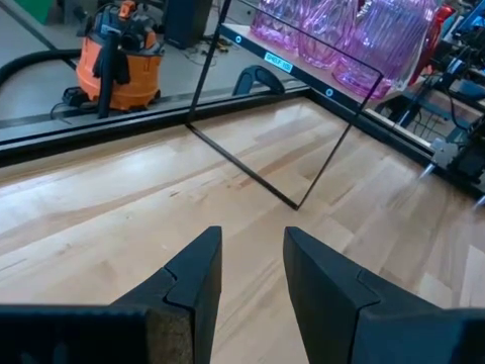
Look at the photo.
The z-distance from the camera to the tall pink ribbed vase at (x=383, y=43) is 12.9 inches.
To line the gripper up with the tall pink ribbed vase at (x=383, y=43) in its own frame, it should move 5.8 inches right and 3.0 inches up.
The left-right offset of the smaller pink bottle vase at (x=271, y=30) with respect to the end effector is 1.6 inches right.
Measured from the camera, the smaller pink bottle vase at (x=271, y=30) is 15.4 inches away.
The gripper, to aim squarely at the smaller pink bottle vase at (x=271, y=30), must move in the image up.
